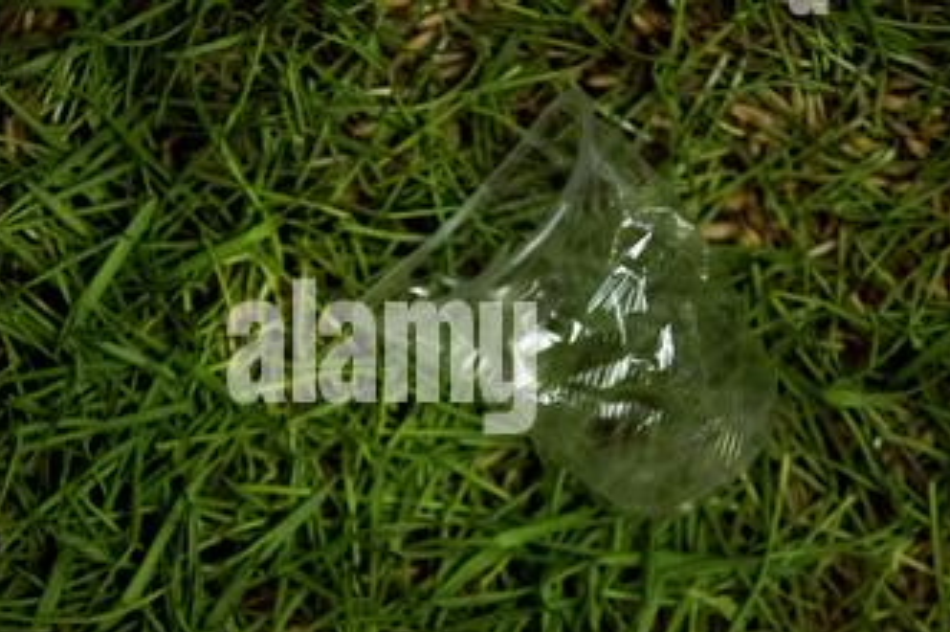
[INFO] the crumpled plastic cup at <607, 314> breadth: 0.066m.
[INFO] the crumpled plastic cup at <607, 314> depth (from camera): 0.461m.
